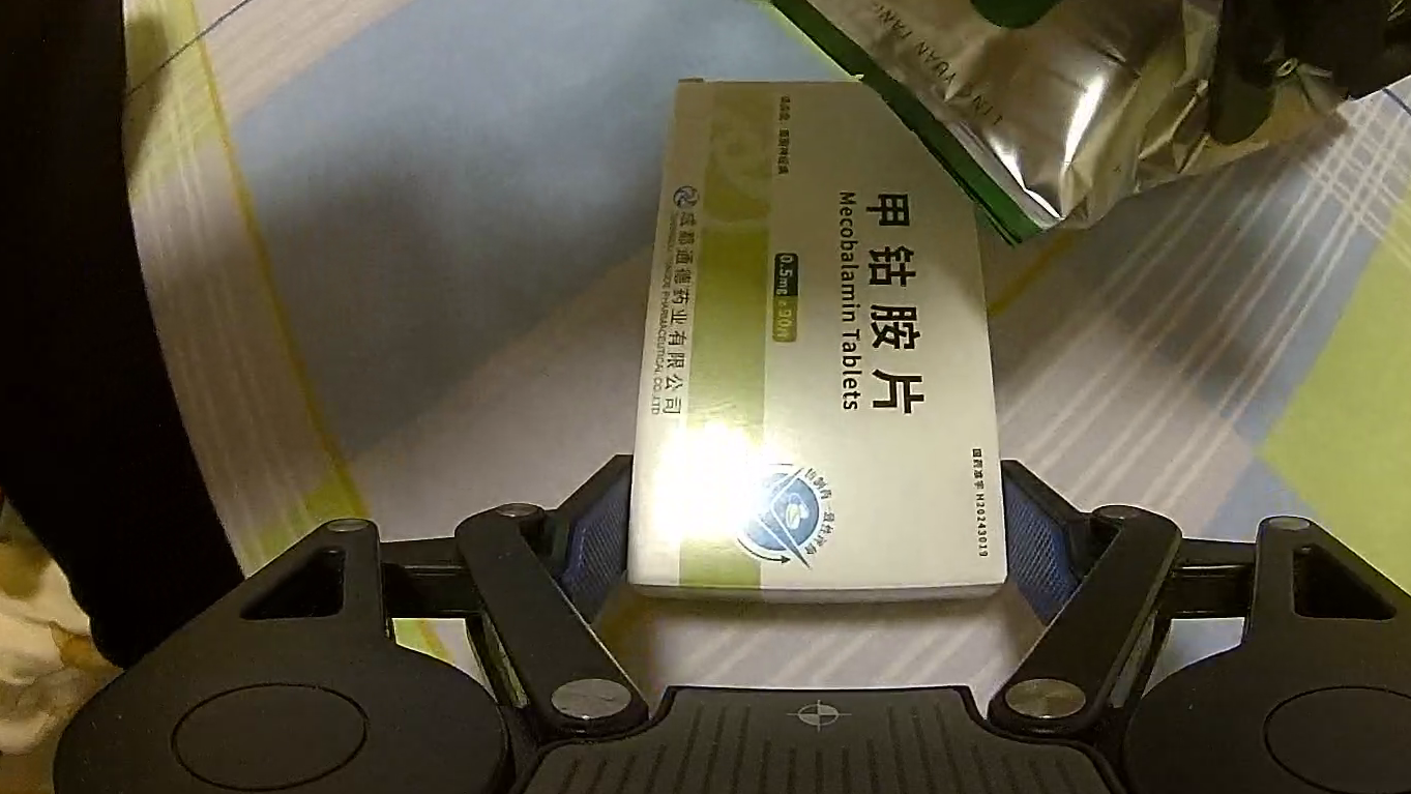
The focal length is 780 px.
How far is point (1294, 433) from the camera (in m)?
0.169
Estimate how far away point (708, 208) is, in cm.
15.3
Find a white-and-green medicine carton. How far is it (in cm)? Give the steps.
Pixel: (816, 435)
Endpoints: (646, 340), (988, 340)
Apparent size = 988 - 646 = 342 px
Actual size ~ 6.3 cm
Depth = focal length * actual size / apparent size = 780 * 6.3 / 342 = 14.4 cm
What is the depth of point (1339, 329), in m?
0.183
